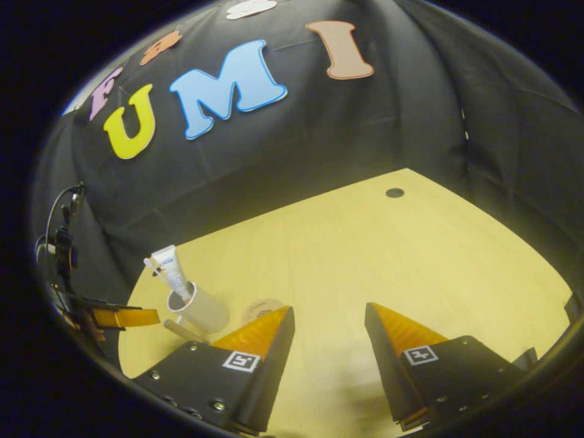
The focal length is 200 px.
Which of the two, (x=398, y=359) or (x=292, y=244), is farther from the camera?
(x=292, y=244)

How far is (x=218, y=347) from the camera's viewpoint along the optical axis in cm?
7.4

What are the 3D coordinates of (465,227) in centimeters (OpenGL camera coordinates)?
(36.6, -1.7, -29.4)

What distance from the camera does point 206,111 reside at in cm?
48.9

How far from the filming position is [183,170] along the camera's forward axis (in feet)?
1.987

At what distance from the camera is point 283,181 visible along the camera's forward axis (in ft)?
2.128

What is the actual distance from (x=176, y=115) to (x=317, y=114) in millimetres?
474

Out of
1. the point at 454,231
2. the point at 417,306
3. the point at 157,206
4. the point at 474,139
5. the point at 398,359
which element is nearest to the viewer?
the point at 398,359

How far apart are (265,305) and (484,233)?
0.479 metres

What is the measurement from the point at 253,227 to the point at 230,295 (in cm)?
29.9

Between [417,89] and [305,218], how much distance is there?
64.0 cm

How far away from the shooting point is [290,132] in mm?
549

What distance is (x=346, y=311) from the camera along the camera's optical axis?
0.897 feet

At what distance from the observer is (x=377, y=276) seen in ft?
1.008

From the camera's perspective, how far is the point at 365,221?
0.456 meters

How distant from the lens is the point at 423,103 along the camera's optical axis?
0.438 metres

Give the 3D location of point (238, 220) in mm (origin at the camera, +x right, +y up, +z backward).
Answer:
(-208, -6, -732)

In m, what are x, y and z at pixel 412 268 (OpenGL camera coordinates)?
(0.208, -0.100, -0.286)

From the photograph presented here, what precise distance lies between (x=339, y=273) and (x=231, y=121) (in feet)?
1.856

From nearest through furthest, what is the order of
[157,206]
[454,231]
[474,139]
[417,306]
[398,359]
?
[398,359]
[417,306]
[454,231]
[474,139]
[157,206]

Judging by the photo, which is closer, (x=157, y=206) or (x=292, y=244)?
(x=292, y=244)

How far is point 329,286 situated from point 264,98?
0.585m

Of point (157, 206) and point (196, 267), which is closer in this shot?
point (196, 267)
